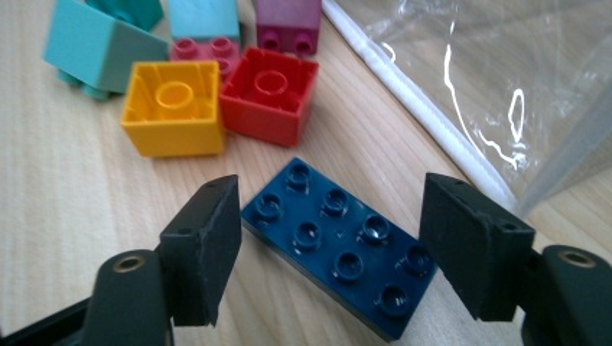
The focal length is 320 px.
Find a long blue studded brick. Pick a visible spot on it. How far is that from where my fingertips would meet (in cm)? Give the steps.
Where the fingertips would meet: pixel (330, 191), depth ≈ 11.2 cm
Long blue studded brick: pixel (365, 263), depth ≈ 10.2 cm
Forward = object depth - fingertip depth = 10.2 - 11.2 = -1.0 cm
Right of the fingertips ≈ 1.1 cm
Down from the fingertips ≈ 2.3 cm
Distance = √(forward² + right² + down²) = √((-1.0)² + 1.1² + 2.3²) = 2.7 cm
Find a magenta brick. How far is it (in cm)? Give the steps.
Pixel: (287, 18)
Edge pixels: (257, 28), (319, 28)
Apparent size = 319 - 257 = 62 px
Real size ≈ 3.1 cm
Distance from the camera = focal length · real size / apparent size = 320 · 3.1 / 62 = 16.0 cm
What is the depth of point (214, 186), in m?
0.083
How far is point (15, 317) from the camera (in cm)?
9.3
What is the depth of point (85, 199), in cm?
11.5
